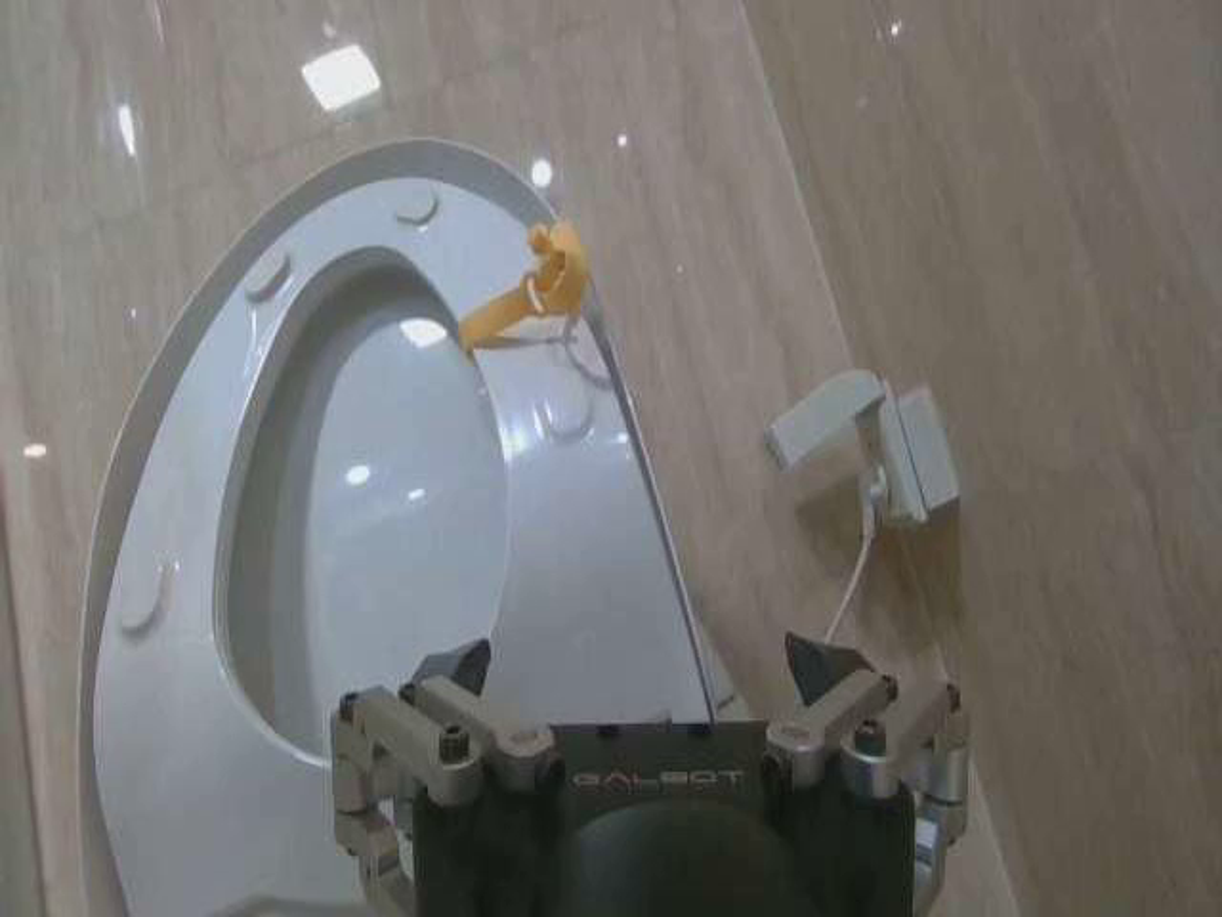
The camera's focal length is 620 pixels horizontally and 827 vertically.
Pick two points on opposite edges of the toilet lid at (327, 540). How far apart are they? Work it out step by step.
Real span ≈ 36.1 cm
Edge pixels: (107, 605), (639, 450)
Span in the image = √((639 - 107)² + (605 - 450)²) = 554 px
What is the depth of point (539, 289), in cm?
40.4
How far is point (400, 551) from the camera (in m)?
0.457
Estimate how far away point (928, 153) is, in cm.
48.9
